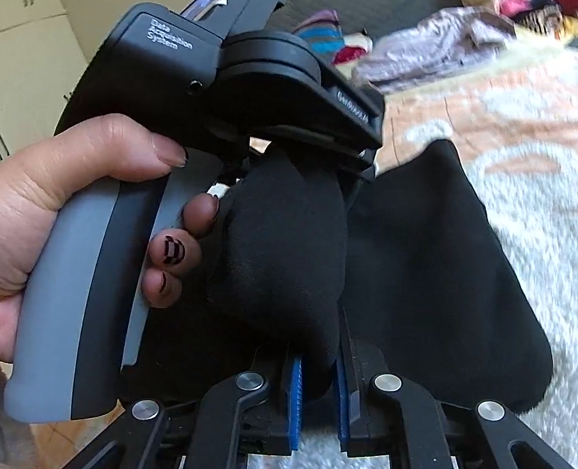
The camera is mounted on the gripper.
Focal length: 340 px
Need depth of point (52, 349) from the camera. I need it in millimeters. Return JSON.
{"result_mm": 81}
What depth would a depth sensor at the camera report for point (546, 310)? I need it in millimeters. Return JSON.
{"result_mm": 125}
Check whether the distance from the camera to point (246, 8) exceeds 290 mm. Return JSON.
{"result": false}
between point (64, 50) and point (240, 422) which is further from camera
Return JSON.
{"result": "point (64, 50)"}
